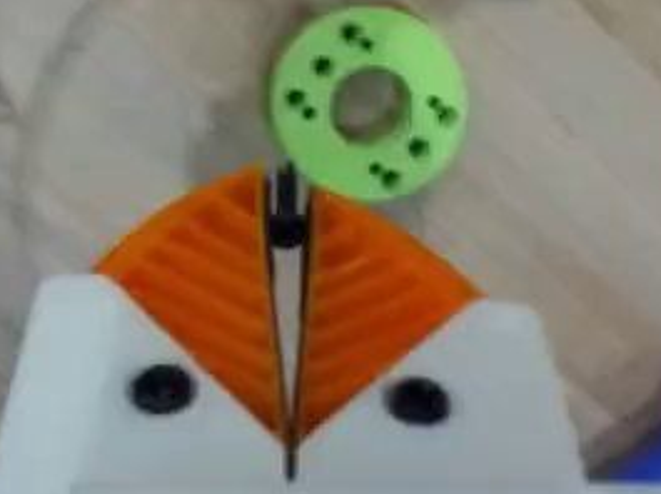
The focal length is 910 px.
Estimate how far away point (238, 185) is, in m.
0.184
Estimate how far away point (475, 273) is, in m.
0.449
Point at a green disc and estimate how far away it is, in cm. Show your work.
Position in the image: (367, 43)
Edges: (270, 104), (467, 104)
Size in the image = 467 - 270 = 197 px
Physical size ≈ 8.9 cm
Distance from the camera = focal length · physical size / size in the image = 910 · 8.9 / 197 = 41.1 cm
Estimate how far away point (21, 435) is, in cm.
13.1
